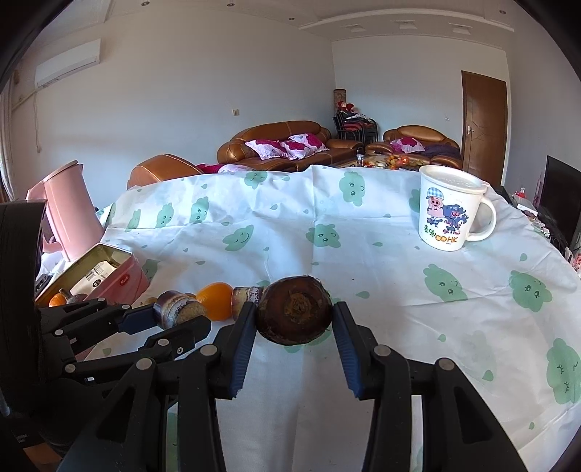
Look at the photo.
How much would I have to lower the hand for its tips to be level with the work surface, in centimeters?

5.4 centimetres

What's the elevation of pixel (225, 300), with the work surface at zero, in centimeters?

2.2 centimetres

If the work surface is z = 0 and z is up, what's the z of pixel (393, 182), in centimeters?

4.7 centimetres

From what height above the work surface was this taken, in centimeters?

15.6 centimetres

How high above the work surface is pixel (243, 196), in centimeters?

2.8 centimetres

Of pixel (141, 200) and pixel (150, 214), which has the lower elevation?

Pixel (150, 214)

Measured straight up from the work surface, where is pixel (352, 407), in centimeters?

0.0 centimetres

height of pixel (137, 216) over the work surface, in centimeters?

1.8 centimetres

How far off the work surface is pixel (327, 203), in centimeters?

1.6 centimetres

